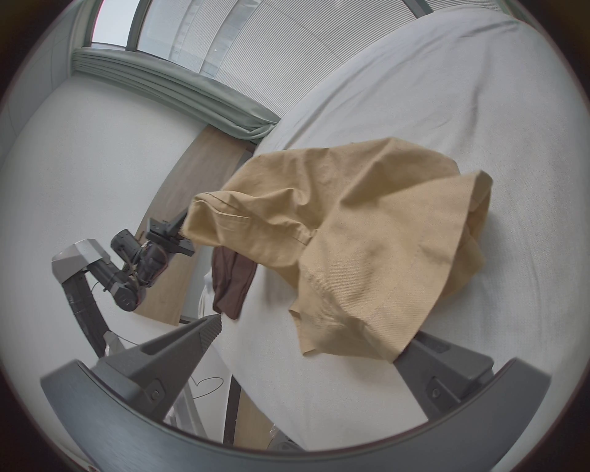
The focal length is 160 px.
point (x=153, y=264) z distance from camera: 24 centimetres.
point (x=307, y=93) vs point (x=235, y=281) closest: Point (x=235, y=281).
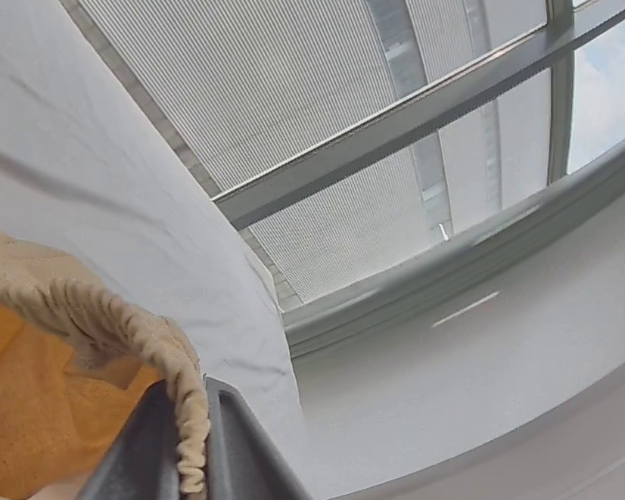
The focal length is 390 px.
point (x=324, y=369) z distance from camera: 228 centimetres.
point (x=436, y=464) vs point (x=502, y=70) closest: Point (x=502, y=70).
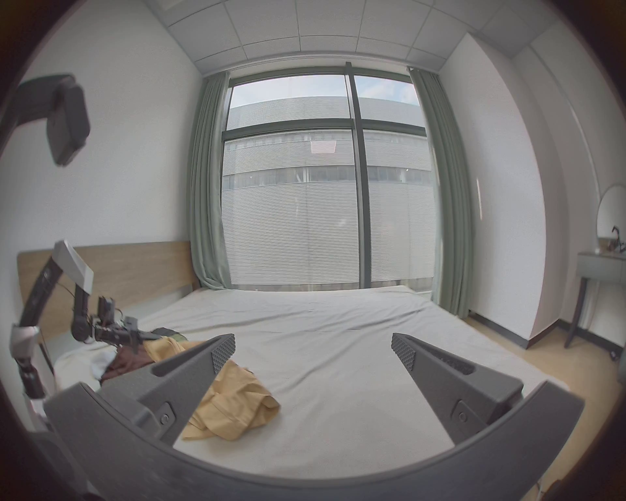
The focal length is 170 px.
point (x=444, y=308) z distance from camera: 132 centimetres.
point (x=309, y=102) vs point (x=193, y=318) closest: Point (x=193, y=318).
